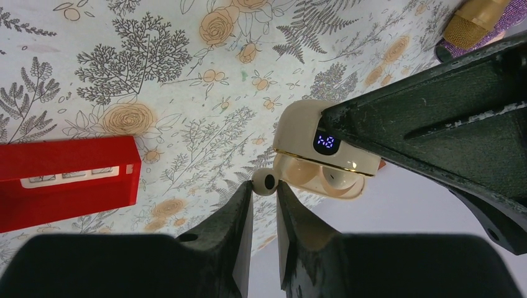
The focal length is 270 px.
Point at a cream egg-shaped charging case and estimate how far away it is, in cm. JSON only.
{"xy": [315, 158], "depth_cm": 12.8}
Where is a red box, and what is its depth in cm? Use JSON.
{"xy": [41, 205], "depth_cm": 22.4}
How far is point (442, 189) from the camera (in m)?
0.610
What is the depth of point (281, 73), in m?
0.274
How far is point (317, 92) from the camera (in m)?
0.330
